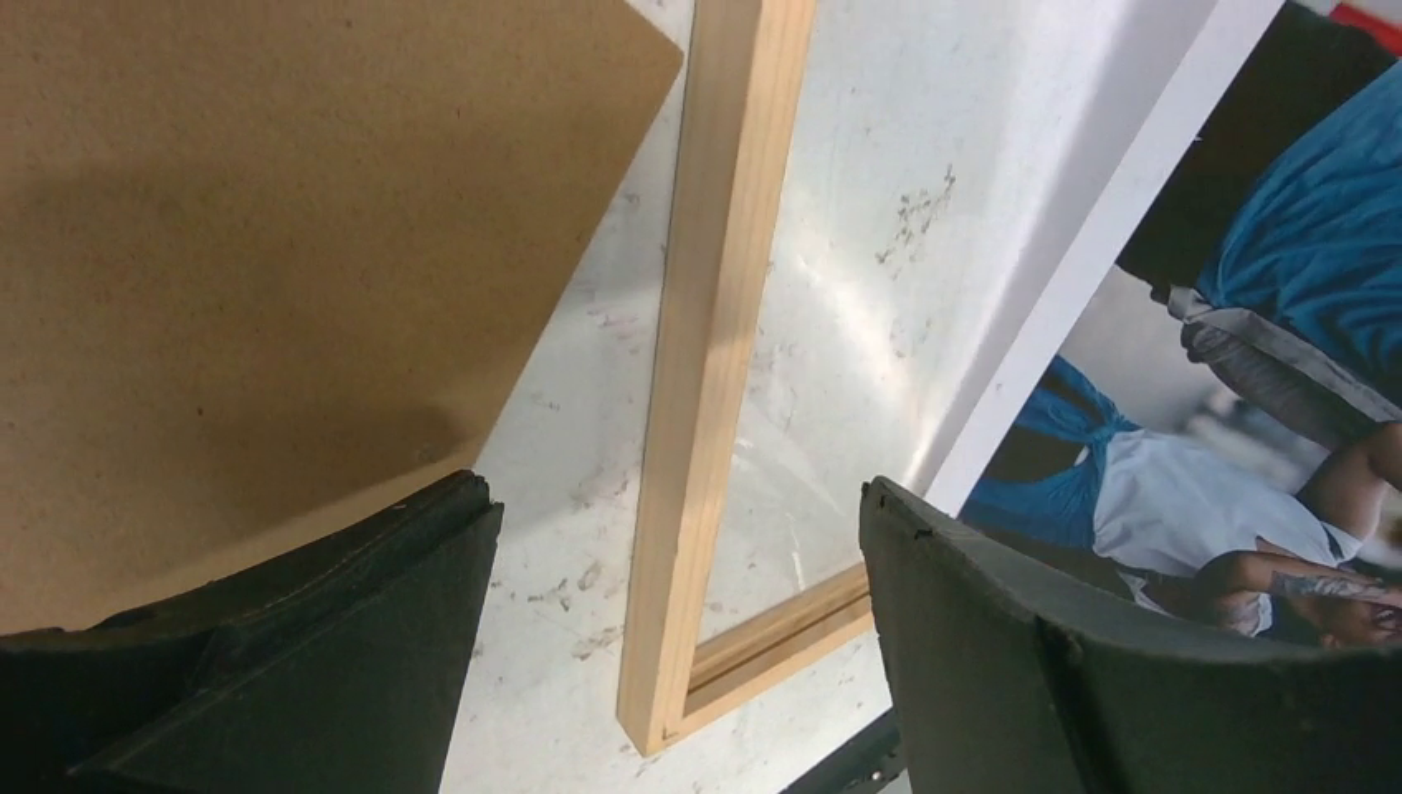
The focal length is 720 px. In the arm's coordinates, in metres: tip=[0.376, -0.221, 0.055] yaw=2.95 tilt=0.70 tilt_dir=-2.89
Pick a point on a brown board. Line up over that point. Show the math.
Brown board: at (308, 177)
Where the gripper would land: (570, 392)
Offset right in the image ≈ -0.045 m
Offset up in the image ≈ 0.063 m
Image right, in the arm's axes = (cos(yaw), sin(yaw)) = (cos(2.95), sin(2.95)) = (-0.982, 0.190)
Image up, in the arm's axes = (-sin(yaw), cos(yaw)) = (-0.190, -0.982)
Move = offset right × image right + offset up × image up = -0.045 × (-0.982, 0.190) + 0.063 × (-0.190, -0.982) = (0.032, -0.070) m
Target = tip + move = (0.376, -0.221) + (0.032, -0.070) = (0.408, -0.291) m
Length of the move = √(0.032² + (-0.070)²) = 0.077 m
Lined up before moving (within 0.02 m)? 0.077 ≥ 0.02, so no
